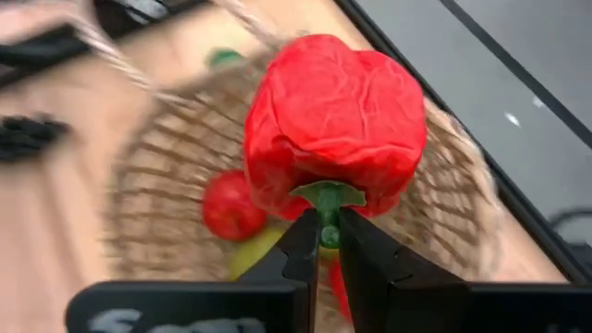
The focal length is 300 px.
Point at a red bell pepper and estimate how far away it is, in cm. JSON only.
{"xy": [336, 123], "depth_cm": 9.5}
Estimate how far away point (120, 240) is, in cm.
22.5
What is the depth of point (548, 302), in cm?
3.5
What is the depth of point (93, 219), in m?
0.411
